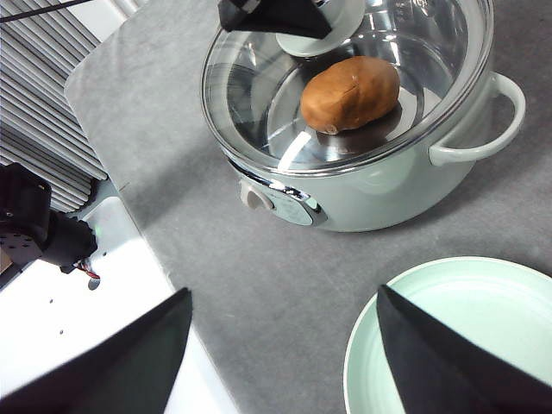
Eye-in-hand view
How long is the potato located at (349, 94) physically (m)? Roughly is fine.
About 0.09 m
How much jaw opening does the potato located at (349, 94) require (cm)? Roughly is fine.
About 6 cm
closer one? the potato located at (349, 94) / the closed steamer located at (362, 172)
The closed steamer
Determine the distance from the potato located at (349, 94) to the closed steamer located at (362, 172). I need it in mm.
About 98 mm
